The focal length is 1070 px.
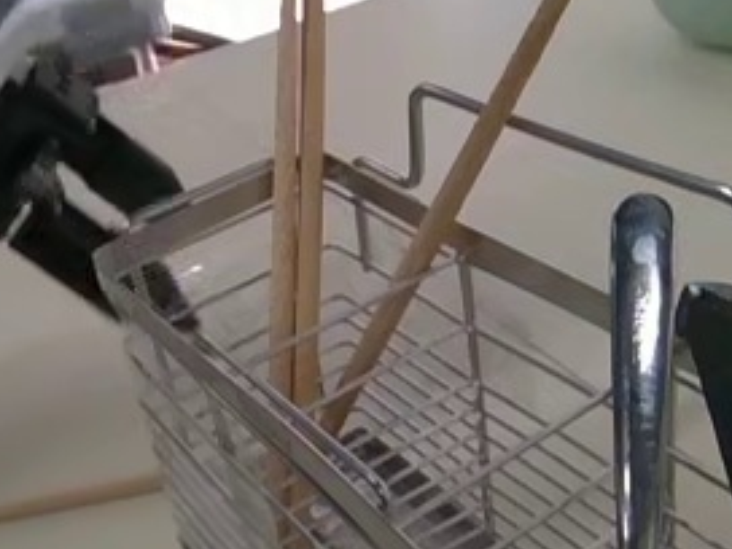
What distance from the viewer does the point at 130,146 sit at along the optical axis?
360 millimetres

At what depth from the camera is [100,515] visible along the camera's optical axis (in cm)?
39.6

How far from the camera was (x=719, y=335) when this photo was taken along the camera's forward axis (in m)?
0.101

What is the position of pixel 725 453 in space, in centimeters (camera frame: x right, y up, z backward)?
(3.1, -1.6, -10.2)

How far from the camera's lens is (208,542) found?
1.131 ft

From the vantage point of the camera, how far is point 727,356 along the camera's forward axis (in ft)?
0.329

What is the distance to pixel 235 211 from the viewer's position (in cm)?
31.8

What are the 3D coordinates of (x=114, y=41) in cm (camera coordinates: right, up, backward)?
(-8.3, 7.8, -34.3)

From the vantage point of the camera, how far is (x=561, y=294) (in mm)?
259

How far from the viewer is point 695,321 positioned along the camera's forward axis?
0.343 feet

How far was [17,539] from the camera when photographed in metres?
0.389
